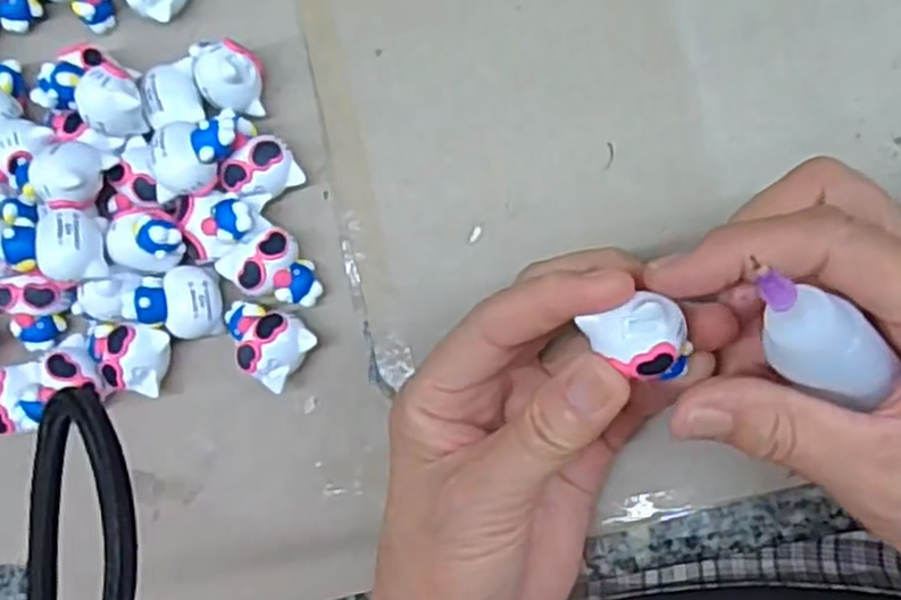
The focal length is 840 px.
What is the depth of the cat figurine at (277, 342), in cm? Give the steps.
Endpoints: (226, 311), (300, 367)
Physical size ≈ 3.3 cm
Apparent size = √((300 - 226)² + (367 - 311)²) = 93 px
Distance = focal length · physical size / apparent size = 840 · 3.3 / 93 = 29.8 cm
